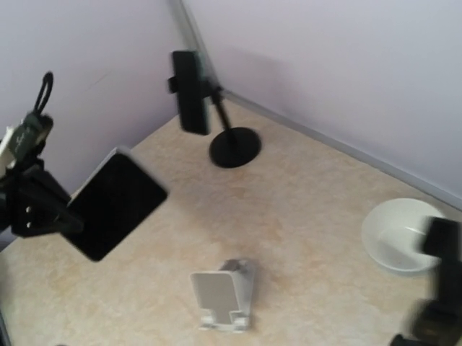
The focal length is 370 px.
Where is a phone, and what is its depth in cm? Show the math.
Location: (108, 203)
Edge pixels: (85, 186), (133, 229)
Size in pixels = √((133 - 85)² + (229 - 186)²) = 64 px
Physical size ≈ 6.7 cm
Distance from the camera = focal length × physical size / size in pixels = 370 × 6.7 / 64 = 38.7 cm
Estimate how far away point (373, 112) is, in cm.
60.2
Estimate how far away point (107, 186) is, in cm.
35.8
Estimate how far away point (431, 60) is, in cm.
44.8
